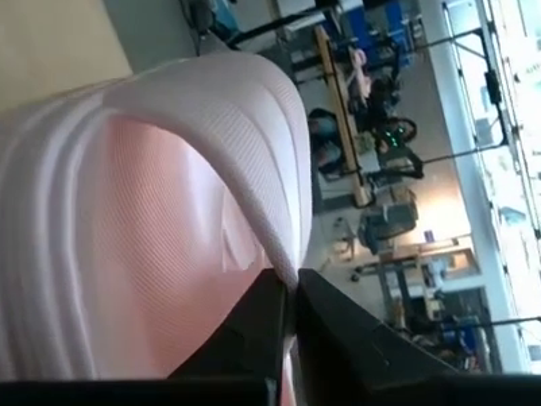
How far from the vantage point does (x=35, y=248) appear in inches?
3.58

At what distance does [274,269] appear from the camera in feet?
0.325

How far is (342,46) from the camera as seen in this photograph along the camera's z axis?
3.331 meters

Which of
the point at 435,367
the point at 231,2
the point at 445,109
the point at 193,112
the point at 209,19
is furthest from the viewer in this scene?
the point at 445,109

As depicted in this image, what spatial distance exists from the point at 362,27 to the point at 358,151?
118.0 cm

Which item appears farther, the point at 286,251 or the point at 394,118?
the point at 394,118

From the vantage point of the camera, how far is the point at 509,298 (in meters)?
4.583

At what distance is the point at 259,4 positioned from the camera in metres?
3.886

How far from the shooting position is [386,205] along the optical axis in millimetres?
4898

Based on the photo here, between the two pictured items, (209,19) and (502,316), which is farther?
(502,316)

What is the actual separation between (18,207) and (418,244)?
5.057 metres

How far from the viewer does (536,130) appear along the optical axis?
4303mm

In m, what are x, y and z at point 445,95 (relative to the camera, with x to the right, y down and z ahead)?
(1.652, -1.018, 4.220)

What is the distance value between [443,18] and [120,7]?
3.272 meters

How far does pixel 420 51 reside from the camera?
4105mm

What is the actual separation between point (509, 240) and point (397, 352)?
511.9 centimetres

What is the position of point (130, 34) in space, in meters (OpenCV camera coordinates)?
(-0.739, -0.885, 2.280)

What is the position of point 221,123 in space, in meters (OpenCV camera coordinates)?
(-0.011, -0.018, 0.099)

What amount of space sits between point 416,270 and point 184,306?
16.480ft

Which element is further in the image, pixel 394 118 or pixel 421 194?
pixel 421 194

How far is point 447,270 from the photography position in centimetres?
476.0

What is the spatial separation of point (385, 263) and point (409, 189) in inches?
33.94

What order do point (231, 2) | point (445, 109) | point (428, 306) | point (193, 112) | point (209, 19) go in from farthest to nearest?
point (428, 306)
point (445, 109)
point (231, 2)
point (209, 19)
point (193, 112)
